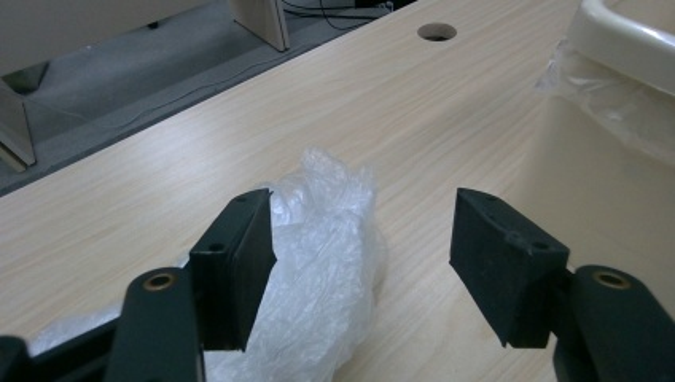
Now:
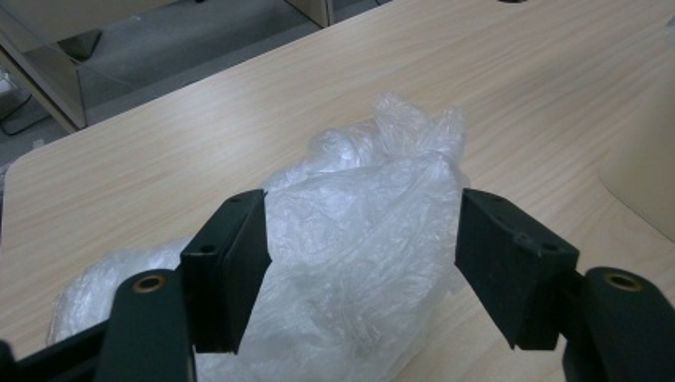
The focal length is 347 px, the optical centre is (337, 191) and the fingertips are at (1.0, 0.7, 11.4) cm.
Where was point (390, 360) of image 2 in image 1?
out of view
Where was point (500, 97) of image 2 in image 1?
[426, 134]
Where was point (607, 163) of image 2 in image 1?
[513, 193]
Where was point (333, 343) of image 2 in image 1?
out of view
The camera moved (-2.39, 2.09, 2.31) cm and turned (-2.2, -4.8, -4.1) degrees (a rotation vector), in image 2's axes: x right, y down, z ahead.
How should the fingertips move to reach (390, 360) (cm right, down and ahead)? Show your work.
In image 1: out of view, so can't triangulate
Estimated depth ≈ 17.0 cm
Right of the camera = (x − centre x) × depth / focal length = (390 − 337) × 17.0 / 347 = 2.6 cm
Down from the camera = (y − centre y) × depth / focal length = (360 − 191) × 17.0 / 347 = 8.3 cm
Offset = (right, down, depth) − fingertips = (2.6, 8.3, 17.0) − (1.0, 0.7, 11.4) = (1.6, 7.6, 5.6) cm
Between the fingers? no
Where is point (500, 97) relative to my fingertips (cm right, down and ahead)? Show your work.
In image 1: (426, 134)
Lens distortion: small
Corrected for the turn = (426, 134) rotated by (2.2, 4.8, 4.1) degrees = (463, 126)
Disparity in x = 463 − 500 = -37 px
Pixels from centre = 463 − 337 = 126 px
Depth = (focal length × move right − pixels from centre × move ahead) / disparity = (347 × (-2.39) − 126 × 2.31) / (-37) = (-829.33 − 291.06) / (-37) = -1120.39 / (-37) = 30.3 cm
Right of the camera ≈ 14.4 cm
Down from the camera ≈ -8.2 cm
Offset = (right, down, depth) − fingertips = (14.4, -8.2, 30.3) − (1.0, 0.7, 11.4) = (13.4, -8.9, 18.9) cm
Between the fingers? no
